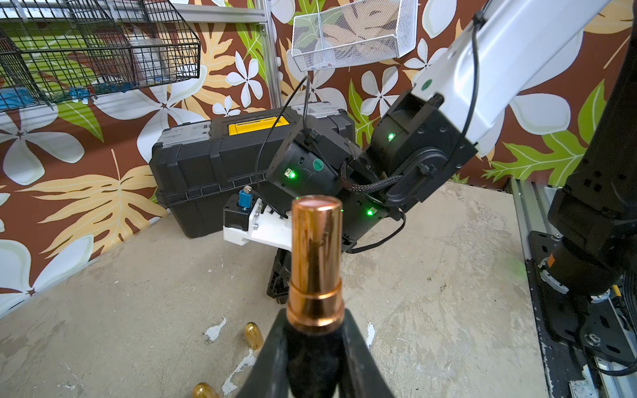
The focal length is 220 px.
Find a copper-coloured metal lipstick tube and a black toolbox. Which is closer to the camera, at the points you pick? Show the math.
Copper-coloured metal lipstick tube: pixel (315, 311), depth ≈ 6.9 cm
Black toolbox: pixel (202, 162), depth ≈ 40.1 cm
Comparison: 6.9 < 40.1
Closer: copper-coloured metal lipstick tube
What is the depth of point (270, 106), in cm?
83.0
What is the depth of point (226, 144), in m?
0.412
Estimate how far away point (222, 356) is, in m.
0.290
